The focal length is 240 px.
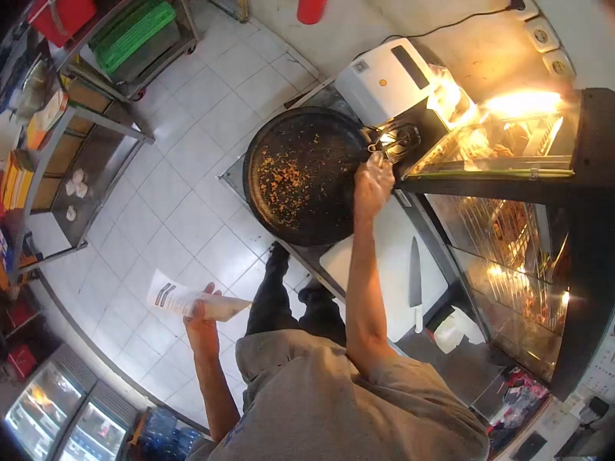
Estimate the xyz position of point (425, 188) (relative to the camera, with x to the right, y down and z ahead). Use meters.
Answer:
(0.281, -0.100, 0.512)

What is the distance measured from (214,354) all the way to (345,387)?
11.04 inches

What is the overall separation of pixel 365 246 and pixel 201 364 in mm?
419

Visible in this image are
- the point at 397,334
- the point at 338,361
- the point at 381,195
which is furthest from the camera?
the point at 397,334

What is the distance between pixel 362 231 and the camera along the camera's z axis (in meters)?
0.484

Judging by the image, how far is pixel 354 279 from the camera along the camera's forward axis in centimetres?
46.4

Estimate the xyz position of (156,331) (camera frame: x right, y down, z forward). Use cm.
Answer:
(-108.3, 72.5, 133.0)

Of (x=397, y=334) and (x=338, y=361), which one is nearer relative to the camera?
(x=338, y=361)

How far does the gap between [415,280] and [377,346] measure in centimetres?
43.3

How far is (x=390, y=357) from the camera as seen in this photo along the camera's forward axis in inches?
12.89

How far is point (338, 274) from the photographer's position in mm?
645

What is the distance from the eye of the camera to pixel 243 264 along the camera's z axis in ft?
4.615

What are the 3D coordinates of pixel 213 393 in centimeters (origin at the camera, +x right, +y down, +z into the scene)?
(-19.0, 32.8, 36.5)

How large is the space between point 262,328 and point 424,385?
523 mm

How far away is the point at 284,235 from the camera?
0.596m

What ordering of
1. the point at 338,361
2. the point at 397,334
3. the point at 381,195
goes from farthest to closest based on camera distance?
1. the point at 397,334
2. the point at 381,195
3. the point at 338,361

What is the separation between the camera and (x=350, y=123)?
60.7 centimetres

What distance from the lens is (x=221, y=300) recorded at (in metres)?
0.457

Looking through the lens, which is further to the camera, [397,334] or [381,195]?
[397,334]

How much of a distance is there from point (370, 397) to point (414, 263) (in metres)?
0.547

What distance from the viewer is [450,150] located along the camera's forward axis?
52.5 centimetres

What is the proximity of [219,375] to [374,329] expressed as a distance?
1.075 feet
